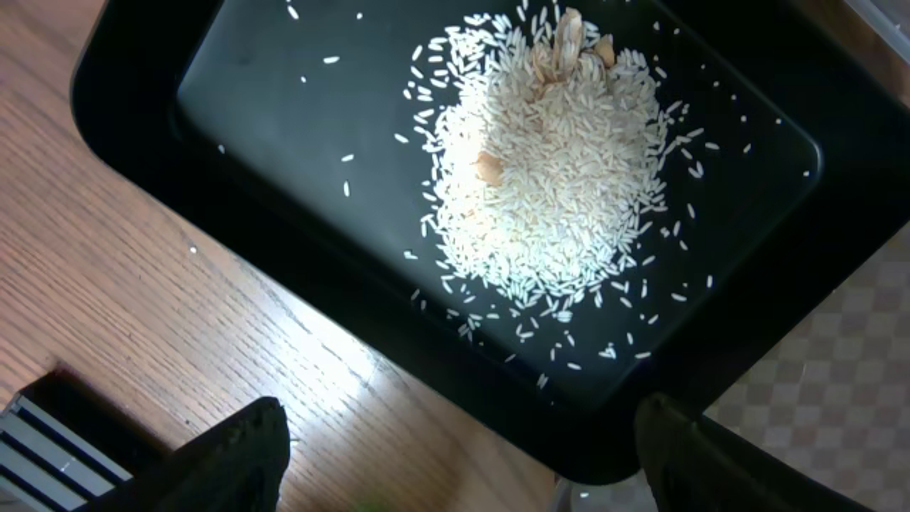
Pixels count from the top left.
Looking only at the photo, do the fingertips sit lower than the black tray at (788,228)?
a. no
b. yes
b.
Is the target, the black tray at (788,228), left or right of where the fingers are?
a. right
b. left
a.
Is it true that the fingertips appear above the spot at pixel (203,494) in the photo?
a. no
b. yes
b.
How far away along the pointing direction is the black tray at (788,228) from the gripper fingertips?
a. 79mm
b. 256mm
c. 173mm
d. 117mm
d.
